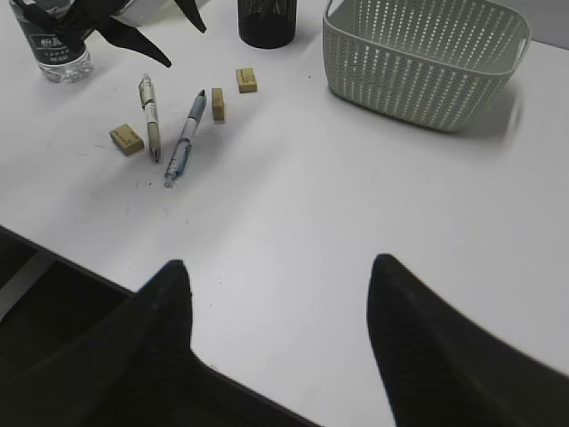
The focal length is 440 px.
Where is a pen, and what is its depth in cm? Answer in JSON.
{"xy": [179, 162], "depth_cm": 44.1}
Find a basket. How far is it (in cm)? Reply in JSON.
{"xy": [425, 62], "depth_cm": 42.2}
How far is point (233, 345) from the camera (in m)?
0.334
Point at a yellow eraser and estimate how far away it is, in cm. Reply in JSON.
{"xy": [245, 75], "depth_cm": 52.5}
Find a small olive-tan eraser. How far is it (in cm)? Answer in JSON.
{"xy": [218, 104], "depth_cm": 47.6}
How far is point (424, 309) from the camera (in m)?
0.090
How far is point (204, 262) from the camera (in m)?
0.377
